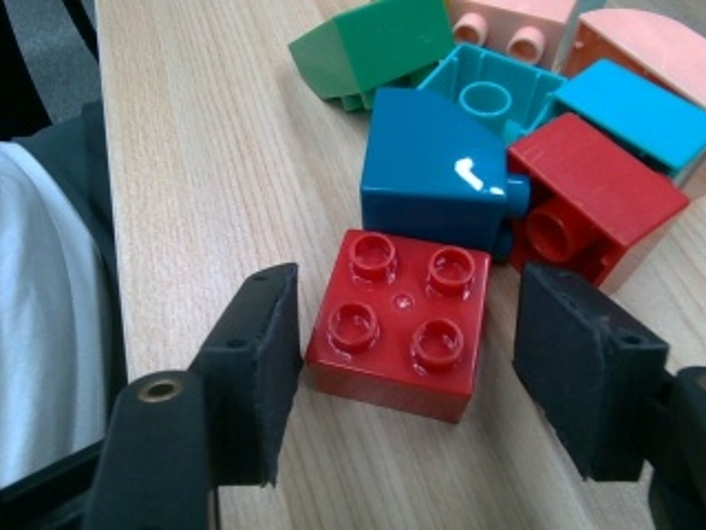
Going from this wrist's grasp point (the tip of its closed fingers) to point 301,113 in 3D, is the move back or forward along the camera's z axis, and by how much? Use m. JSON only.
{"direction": "forward", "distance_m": 0.042}

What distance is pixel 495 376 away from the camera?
106 mm

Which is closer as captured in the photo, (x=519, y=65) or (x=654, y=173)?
(x=654, y=173)

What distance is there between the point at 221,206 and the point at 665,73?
11.6cm

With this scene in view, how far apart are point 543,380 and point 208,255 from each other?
8.7 cm

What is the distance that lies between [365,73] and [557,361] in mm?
91

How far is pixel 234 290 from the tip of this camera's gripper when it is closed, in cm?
4.3

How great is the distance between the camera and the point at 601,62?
0.112m

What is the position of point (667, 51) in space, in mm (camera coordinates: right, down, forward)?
(76, -51, 113)

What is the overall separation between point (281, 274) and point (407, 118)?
0.153ft

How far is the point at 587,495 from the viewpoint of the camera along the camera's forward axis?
92 millimetres

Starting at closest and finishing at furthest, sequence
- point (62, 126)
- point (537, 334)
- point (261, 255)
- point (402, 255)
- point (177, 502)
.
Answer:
point (177, 502)
point (537, 334)
point (402, 255)
point (261, 255)
point (62, 126)

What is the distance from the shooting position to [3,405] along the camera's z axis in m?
0.142

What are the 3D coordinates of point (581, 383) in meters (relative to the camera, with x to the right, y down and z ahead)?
(0.034, 0.018, 0.070)

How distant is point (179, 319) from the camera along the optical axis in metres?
0.118

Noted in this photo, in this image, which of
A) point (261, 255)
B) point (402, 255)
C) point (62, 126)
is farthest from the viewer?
point (62, 126)

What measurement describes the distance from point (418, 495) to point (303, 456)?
0.080 feet

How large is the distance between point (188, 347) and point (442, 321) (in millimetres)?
60

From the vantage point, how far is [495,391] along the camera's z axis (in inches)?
4.09

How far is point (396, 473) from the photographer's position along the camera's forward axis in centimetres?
9.7

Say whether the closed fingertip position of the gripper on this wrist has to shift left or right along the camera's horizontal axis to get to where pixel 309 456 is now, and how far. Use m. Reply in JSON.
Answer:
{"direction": "left", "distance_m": 0.021}

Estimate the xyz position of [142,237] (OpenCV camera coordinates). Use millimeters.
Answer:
(-57, -7, 132)

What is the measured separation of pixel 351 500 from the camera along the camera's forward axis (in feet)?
0.310

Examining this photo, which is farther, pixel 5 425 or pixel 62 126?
pixel 62 126

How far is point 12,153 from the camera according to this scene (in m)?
0.240

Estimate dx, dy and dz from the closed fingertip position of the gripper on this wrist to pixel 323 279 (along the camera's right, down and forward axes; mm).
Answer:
(-20, -3, 9)
